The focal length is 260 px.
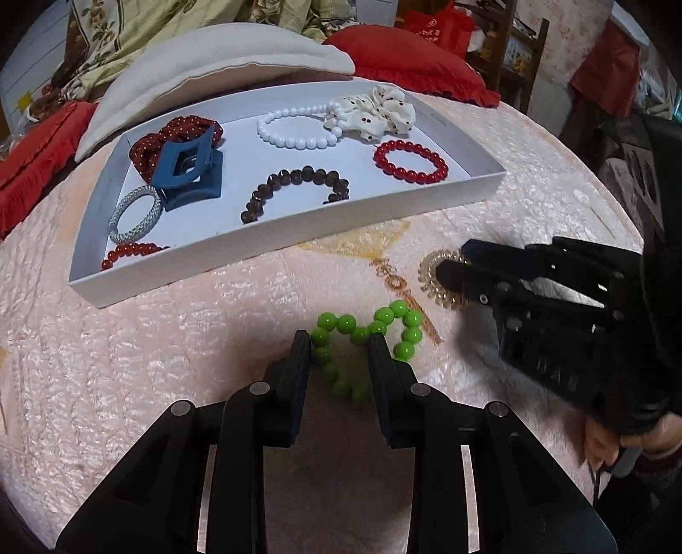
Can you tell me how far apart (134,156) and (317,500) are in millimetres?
285

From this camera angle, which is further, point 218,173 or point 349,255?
point 218,173

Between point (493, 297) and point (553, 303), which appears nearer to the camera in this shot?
point (553, 303)

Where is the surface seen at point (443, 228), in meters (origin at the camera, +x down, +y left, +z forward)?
(-0.036, -0.075, 0.175)

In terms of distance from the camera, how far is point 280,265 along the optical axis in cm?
14.7

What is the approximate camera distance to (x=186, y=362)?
0.113m

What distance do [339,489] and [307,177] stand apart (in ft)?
0.634

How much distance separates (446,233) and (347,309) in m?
0.093

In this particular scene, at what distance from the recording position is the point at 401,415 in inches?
2.77

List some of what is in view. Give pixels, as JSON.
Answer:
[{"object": "green bead bracelet", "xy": [364, 335]}]

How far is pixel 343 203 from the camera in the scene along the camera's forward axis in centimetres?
13.9

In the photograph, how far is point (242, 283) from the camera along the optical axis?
139mm

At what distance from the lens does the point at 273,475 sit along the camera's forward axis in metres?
0.091

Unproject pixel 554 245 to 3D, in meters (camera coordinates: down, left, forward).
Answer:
(-0.022, -0.140, 0.126)

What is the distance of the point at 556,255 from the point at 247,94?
31.8 cm

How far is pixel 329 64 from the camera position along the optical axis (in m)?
0.280

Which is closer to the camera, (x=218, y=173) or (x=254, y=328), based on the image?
(x=254, y=328)

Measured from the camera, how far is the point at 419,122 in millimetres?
253
